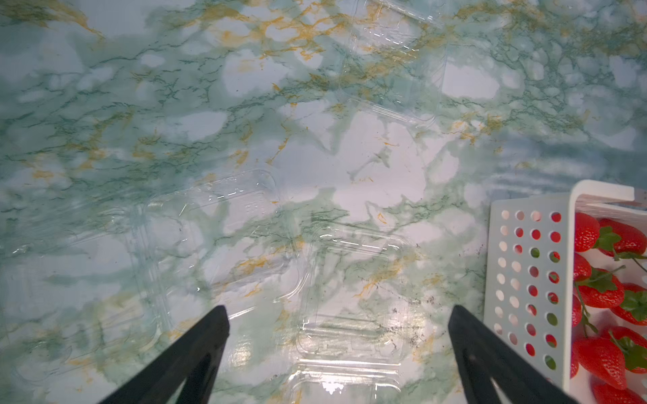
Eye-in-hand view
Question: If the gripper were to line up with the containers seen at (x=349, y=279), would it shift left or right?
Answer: Right, I think.

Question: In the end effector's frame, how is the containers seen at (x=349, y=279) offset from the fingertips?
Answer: Move 0.6 inches to the right, 3.3 inches down and 3.8 inches forward.

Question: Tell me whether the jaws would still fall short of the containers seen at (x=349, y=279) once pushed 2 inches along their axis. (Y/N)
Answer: Y

